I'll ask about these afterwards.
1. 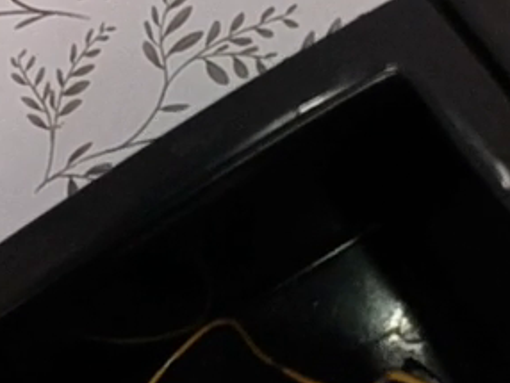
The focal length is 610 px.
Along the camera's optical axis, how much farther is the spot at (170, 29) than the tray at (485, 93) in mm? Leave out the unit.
103
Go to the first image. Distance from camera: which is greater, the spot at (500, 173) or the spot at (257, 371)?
spot at (257, 371)
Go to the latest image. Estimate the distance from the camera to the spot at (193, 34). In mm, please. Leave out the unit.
169
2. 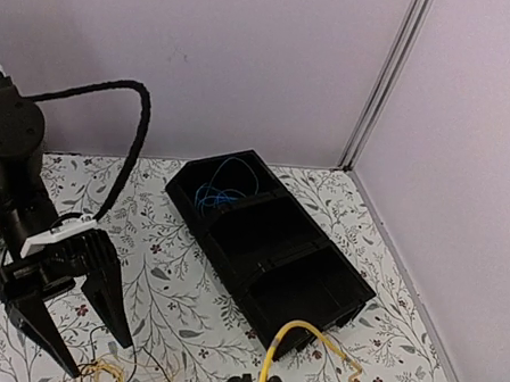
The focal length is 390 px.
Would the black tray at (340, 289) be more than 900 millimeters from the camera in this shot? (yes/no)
No.
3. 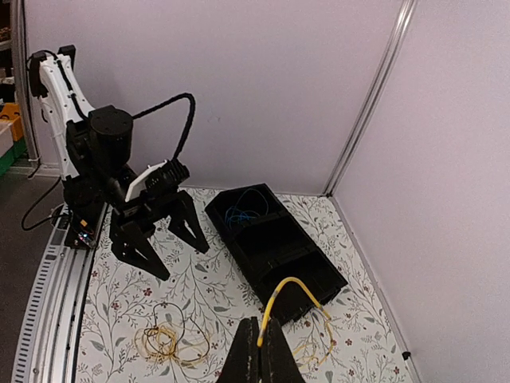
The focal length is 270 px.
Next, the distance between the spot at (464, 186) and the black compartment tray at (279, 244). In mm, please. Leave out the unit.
479
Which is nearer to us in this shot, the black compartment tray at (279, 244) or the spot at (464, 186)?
spot at (464, 186)
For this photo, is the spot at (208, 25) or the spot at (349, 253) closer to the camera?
spot at (208, 25)
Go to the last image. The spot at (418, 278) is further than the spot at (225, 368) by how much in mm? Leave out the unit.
491
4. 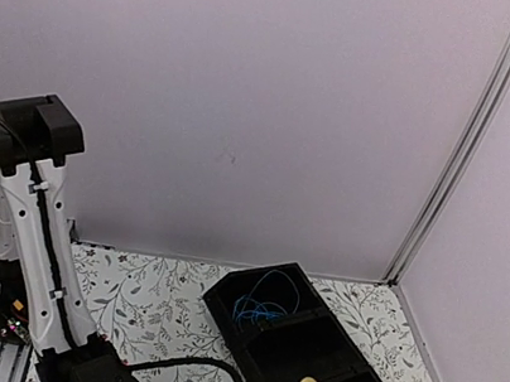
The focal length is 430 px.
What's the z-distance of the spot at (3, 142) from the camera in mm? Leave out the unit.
313
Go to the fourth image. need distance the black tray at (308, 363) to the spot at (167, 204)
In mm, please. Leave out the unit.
405
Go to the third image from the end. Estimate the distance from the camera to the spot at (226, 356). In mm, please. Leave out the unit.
510
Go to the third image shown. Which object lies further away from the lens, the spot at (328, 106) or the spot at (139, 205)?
spot at (328, 106)
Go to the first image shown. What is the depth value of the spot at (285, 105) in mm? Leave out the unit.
72
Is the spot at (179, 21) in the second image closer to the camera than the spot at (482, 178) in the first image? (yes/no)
No.
